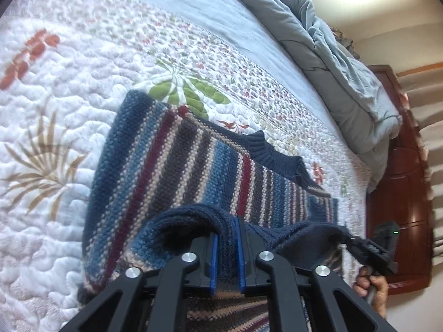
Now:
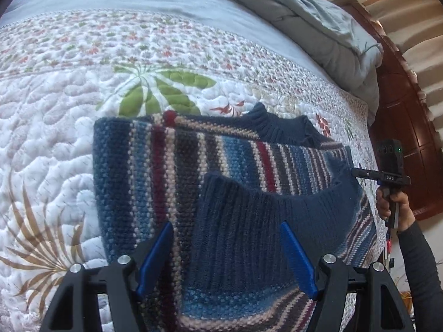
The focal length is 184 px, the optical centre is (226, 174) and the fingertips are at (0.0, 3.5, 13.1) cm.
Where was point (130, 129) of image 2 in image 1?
[151, 104]
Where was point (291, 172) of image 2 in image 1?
[267, 193]
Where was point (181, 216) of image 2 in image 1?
[163, 179]
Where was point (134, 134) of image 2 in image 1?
[153, 109]
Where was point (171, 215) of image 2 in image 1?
[156, 174]
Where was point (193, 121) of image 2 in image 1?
[199, 121]
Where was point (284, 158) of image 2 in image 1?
[264, 178]
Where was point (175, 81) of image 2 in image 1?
[198, 89]
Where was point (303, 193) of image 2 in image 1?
[274, 216]
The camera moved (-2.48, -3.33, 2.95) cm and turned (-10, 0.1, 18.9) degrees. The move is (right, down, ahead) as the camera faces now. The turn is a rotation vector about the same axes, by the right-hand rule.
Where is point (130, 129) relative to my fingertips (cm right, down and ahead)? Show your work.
In image 1: (151, 104)
Lens distortion: significant, but it mostly cancels in the depth
Without the rotation = (151, 104) rotated by (10, -0.1, -18.9) degrees = (120, 96)
Parallax in y = 96 - 129 = -33 px
Pixels from centre = 96 - 174 = -78 px
Depth = (focal length * move down - pixels from centre * move ahead) / parallax = (184 * (-3.33) - (-78) * 2.95) / (-33) = (-612.72 - (-230.1)) / (-33) = -382.62 / (-33) = 11.6 cm
Right of the camera ~ -6.9 cm
Down from the camera ~ -3.2 cm
Offset = (right, down, depth) - fingertips = (-6.9, -3.2, 11.6) - (0.0, 3.5, 13.1) = (-6.9, -6.7, -1.5) cm
Is that point where the fingertips would close? no
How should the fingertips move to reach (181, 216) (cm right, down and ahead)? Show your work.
In image 1: (163, 179)
Lens distortion: small
Without the rotation = (163, 179) rotated by (10, -0.1, -18.9) degrees = (162, 168)
Parallax in y = 168 - 216 = -48 px
Pixels from centre = 168 - 174 = -6 px
Depth = (focal length * move down - pixels from centre * move ahead) / parallax = (184 * (-3.33) - (-6) * 2.95) / (-48) = (-612.72 - (-17.7)) / (-48) = -595.02 / (-48) = 12.4 cm
Right of the camera ~ -3.1 cm
Down from the camera ~ 3.0 cm
Offset = (right, down, depth) - fingertips = (-3.1, 3.0, 12.4) - (0.0, 3.5, 13.1) = (-3.1, -0.5, -0.7) cm
Is that point where the fingertips would close? maybe
